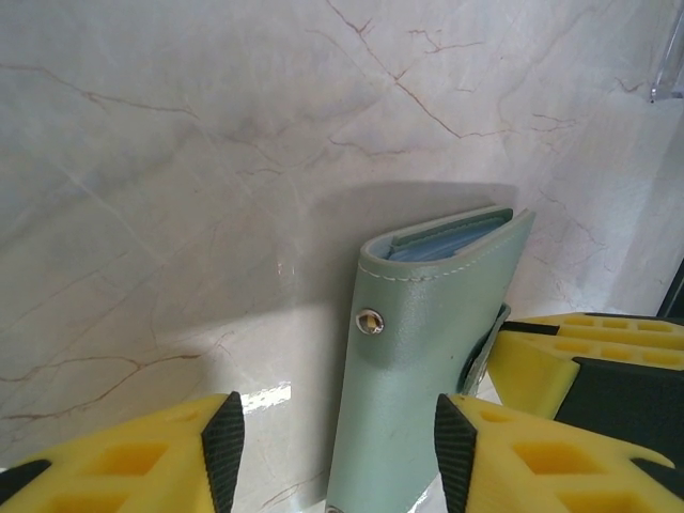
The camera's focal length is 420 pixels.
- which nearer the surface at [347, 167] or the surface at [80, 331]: surface at [80, 331]
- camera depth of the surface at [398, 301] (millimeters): 95
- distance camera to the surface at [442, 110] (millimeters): 108
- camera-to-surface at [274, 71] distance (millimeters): 77
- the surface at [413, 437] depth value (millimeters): 128
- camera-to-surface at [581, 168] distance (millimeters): 171
